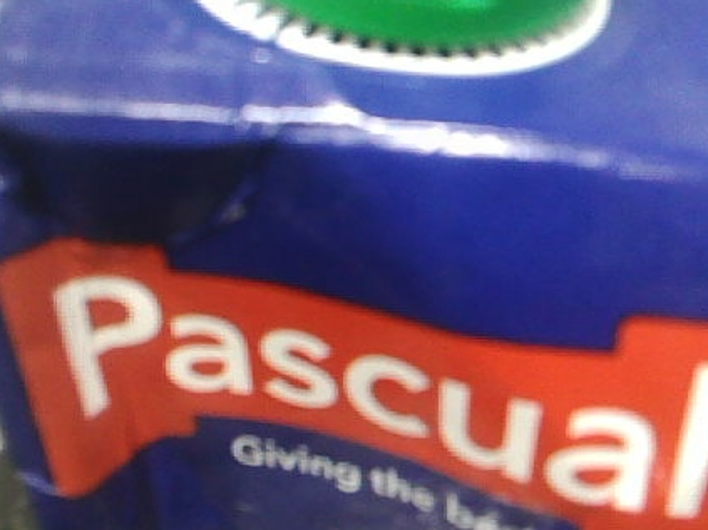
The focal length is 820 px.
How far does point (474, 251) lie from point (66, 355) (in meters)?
0.03

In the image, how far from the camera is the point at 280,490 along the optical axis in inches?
2.62

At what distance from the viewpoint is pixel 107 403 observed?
0.06 m

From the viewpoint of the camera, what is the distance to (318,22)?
0.160 ft

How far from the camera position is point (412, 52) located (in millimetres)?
48

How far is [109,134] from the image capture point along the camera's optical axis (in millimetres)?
46

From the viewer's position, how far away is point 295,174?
46mm

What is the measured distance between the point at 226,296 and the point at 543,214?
0.02 metres

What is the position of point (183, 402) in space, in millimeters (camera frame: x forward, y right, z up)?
(62, -13, -10)

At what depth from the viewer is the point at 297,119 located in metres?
0.04

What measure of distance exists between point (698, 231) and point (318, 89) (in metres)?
0.02

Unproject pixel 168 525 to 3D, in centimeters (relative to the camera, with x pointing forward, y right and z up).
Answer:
(7.3, -1.6, -2.2)

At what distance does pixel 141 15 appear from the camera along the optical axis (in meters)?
0.05

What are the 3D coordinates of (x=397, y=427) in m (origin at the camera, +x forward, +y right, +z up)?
(0.057, 0.003, -0.011)

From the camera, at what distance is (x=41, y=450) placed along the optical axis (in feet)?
0.21

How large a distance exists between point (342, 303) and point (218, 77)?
16 millimetres

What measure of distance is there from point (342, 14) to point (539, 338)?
2.3cm
